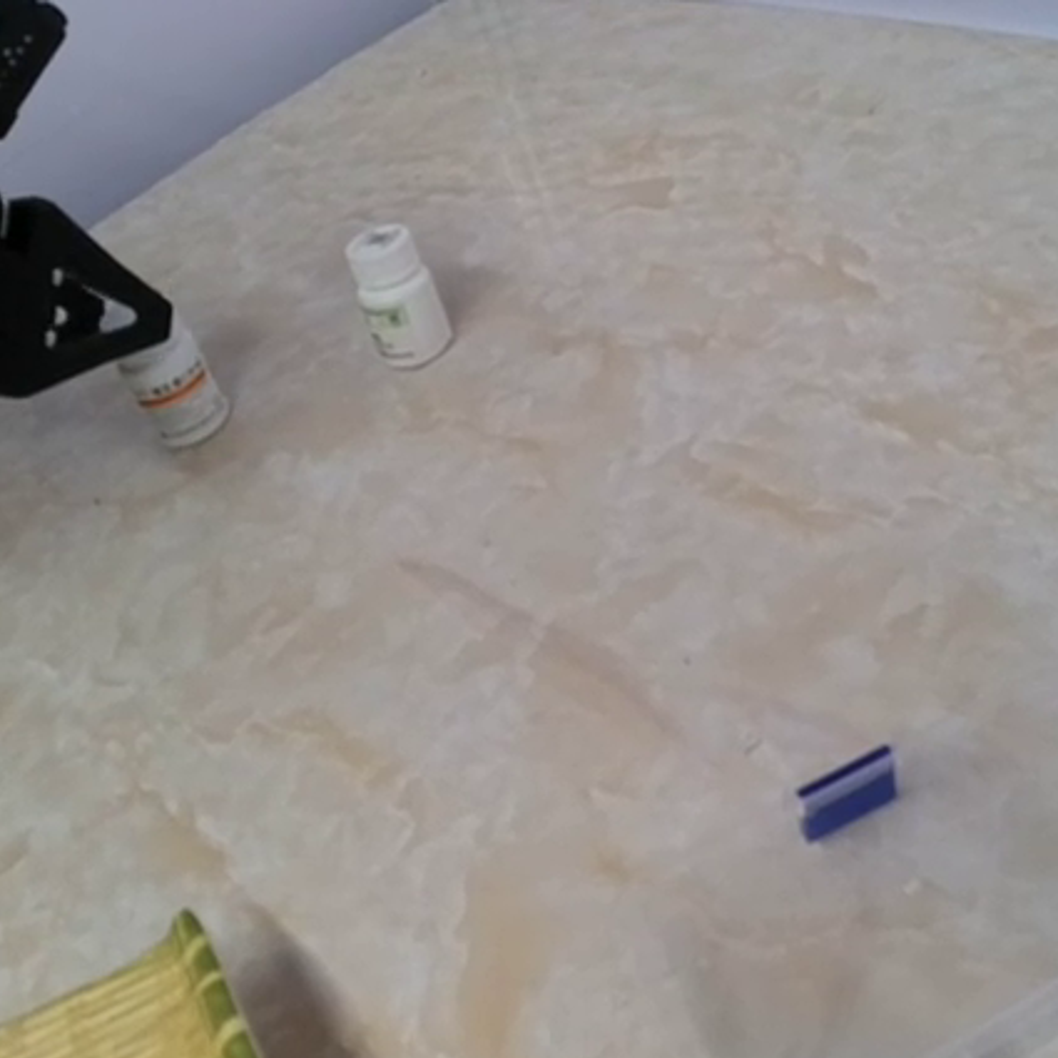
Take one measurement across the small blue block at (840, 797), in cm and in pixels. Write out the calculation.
Real span: about 2.4 cm
Edge pixels: (803, 816), (894, 771)
Apparent span = sqrt((894 - 803)^2 + (816 - 771)^2) = 102 px
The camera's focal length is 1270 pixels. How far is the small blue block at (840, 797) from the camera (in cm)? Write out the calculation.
Depth = focal length * real span / apparent span = 1270 * 2.4 / 102 = 29.9 cm
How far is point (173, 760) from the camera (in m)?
0.38
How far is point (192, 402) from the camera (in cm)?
48.4
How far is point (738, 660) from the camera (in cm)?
34.7
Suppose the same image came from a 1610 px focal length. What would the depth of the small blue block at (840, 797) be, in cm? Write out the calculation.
Depth = focal length * real span / apparent span = 1610 * 2.4 / 102 = 37.9 cm
